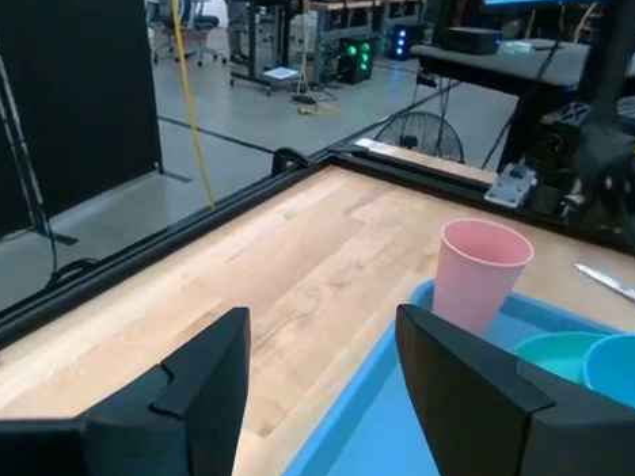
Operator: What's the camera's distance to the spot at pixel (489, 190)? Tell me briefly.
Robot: Roughly 0.76 m.
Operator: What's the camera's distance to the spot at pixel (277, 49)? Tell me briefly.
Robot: Roughly 4.98 m.
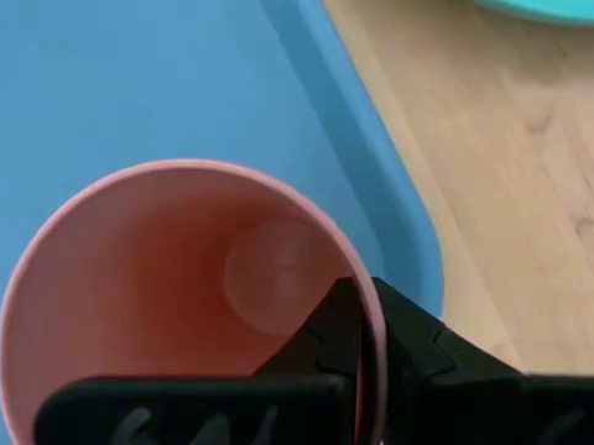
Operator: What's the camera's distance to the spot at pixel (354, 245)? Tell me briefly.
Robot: Roughly 0.19 m.
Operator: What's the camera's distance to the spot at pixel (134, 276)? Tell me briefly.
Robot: Roughly 0.12 m.
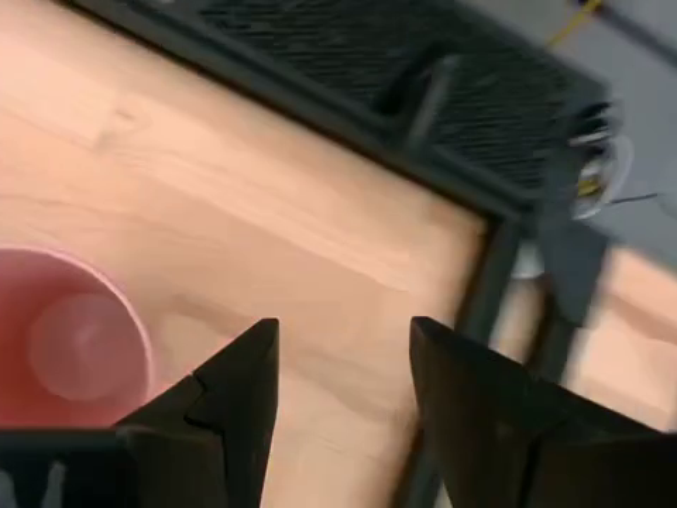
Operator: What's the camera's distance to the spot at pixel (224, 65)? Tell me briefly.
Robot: Roughly 0.24 m.
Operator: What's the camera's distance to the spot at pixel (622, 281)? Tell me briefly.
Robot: Roughly 0.31 m.
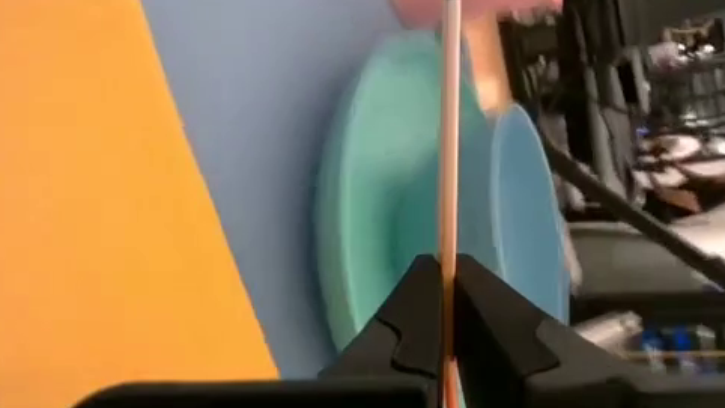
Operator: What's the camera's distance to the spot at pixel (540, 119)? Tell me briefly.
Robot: Roughly 0.64 m.
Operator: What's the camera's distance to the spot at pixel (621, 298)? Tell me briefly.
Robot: Roughly 0.62 m.
